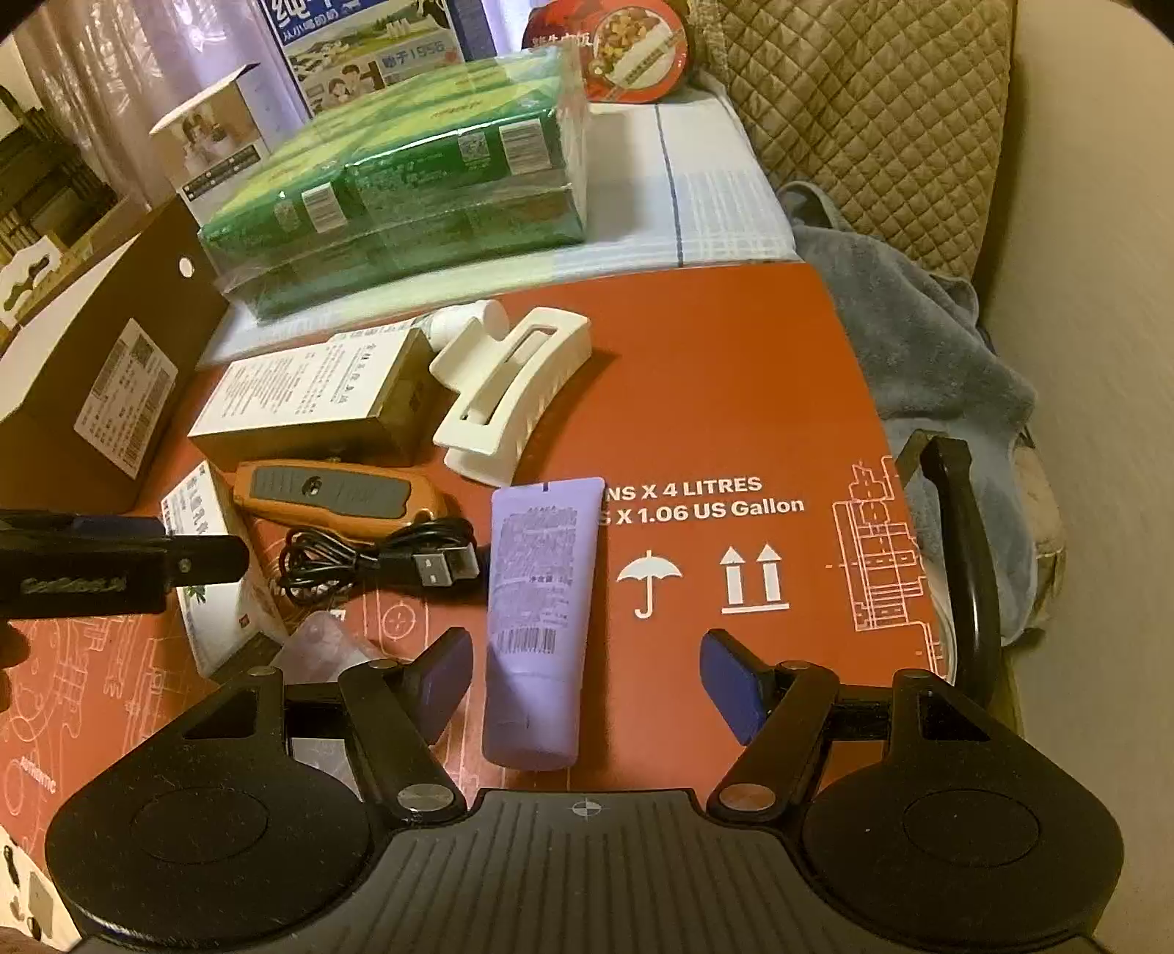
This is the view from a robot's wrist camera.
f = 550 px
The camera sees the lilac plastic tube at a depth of 179 mm.
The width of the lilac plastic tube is 33 mm.
